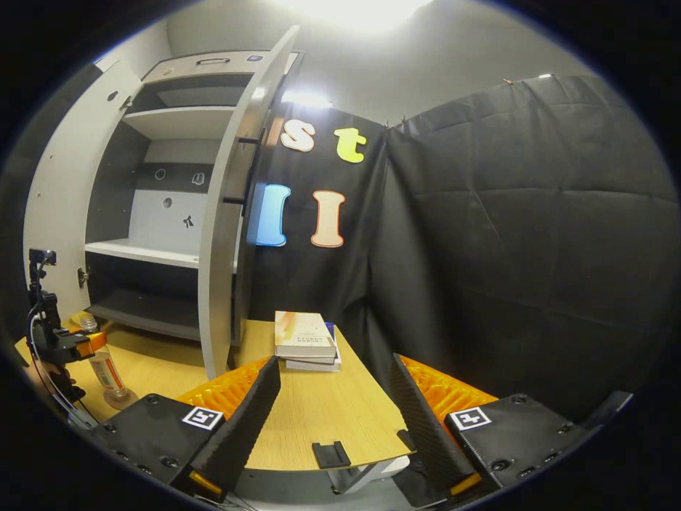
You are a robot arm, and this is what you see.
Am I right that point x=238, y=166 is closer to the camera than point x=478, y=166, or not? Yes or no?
yes
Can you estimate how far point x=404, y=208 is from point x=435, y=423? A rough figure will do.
approx. 112 cm
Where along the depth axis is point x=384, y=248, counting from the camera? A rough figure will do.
approx. 115 cm
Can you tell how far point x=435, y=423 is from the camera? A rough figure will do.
approx. 6 cm
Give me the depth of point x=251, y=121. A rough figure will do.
approx. 31 cm
